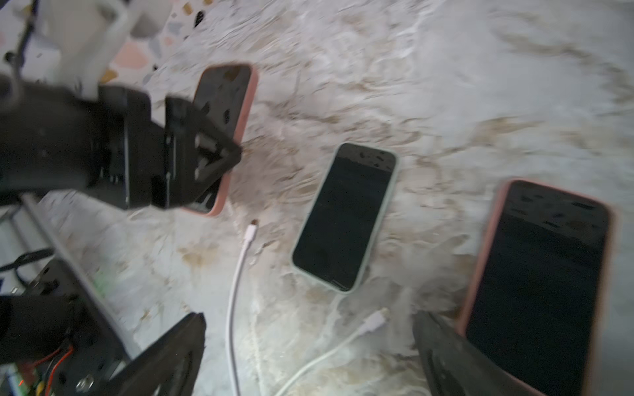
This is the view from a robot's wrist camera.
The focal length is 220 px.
Operator: In this picture, the pink-cased phone located at (476, 278) is left of the gripper or right?
Robot: Right.
Operator: The pink-cased phone located at (476, 278): how far in front of the fingers, along the direction the hand points? Roughly is fine.
Robot: Approximately 74 mm.
